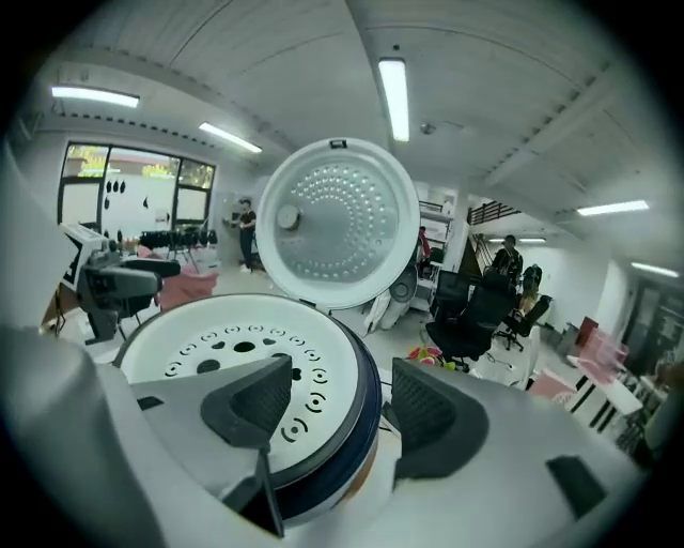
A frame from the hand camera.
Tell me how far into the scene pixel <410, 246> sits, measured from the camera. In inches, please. 7.9 in, roughly.
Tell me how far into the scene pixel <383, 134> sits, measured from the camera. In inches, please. 78.1 in, roughly.
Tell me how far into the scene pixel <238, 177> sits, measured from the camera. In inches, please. 136.6 in, roughly.
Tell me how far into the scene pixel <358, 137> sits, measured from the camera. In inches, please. 86.5 in, roughly.
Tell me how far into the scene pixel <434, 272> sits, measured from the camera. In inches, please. 122.0 in, roughly.
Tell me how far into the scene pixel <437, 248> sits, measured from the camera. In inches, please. 109.7 in, roughly.
